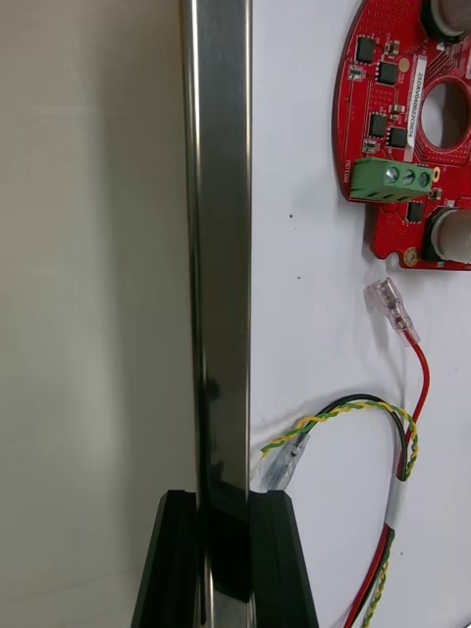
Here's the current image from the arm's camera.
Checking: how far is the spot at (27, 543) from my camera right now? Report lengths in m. approximately 0.139 m
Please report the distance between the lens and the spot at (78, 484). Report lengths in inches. approximately 5.5 in
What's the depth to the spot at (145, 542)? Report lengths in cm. approximately 15.4 cm
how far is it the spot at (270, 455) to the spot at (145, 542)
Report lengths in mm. approximately 61 mm
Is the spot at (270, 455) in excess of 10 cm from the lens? yep
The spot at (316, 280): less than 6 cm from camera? nope
